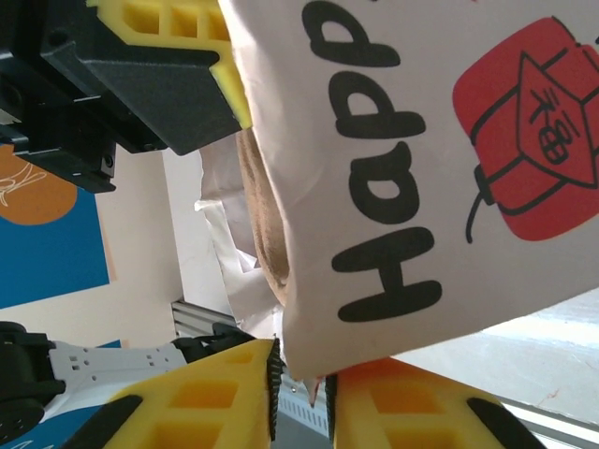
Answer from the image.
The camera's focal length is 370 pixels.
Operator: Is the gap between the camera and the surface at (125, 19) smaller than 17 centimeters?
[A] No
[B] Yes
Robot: B
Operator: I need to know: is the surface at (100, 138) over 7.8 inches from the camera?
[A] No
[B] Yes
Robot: A
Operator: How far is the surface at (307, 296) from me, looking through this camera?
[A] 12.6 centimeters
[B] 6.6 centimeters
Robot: B
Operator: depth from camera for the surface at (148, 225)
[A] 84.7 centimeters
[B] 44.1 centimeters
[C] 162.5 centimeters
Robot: A
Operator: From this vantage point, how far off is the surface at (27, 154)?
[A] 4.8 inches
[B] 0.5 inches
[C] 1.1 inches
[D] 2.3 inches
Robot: A
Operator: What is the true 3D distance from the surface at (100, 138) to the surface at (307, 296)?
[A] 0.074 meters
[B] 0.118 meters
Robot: B
